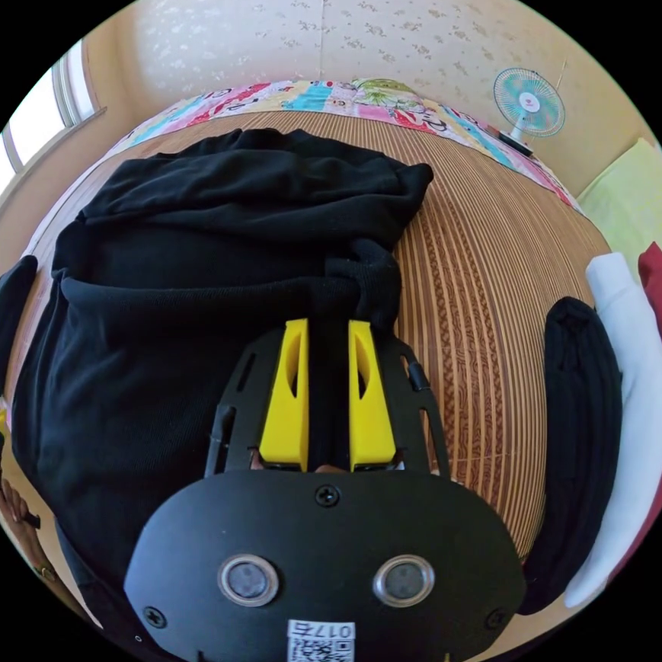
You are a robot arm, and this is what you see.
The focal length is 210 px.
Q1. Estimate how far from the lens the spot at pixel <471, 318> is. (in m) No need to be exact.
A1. 0.18 m from the camera.

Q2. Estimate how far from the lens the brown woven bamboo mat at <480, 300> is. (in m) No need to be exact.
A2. 0.19 m from the camera.

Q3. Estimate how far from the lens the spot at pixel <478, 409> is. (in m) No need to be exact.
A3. 0.15 m from the camera.

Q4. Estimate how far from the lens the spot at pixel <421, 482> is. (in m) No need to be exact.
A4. 0.05 m from the camera.

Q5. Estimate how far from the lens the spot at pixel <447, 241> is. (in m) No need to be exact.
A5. 0.22 m from the camera.

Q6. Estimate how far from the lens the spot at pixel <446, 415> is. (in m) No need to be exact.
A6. 0.14 m from the camera.

